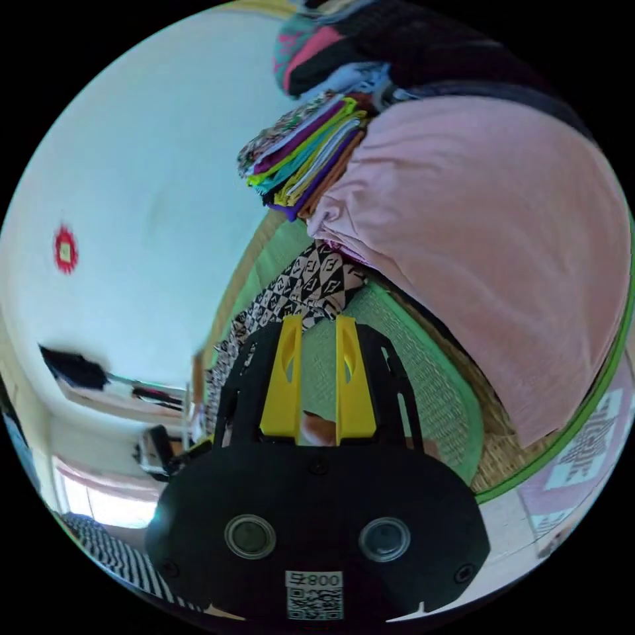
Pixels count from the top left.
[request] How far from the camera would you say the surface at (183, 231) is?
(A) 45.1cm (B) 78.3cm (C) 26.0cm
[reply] (B)
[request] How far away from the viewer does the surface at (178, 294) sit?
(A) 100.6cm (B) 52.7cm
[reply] (A)
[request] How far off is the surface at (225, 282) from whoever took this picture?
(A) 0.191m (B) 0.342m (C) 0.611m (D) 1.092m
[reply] (D)
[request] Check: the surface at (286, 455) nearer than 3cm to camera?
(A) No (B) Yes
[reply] (A)
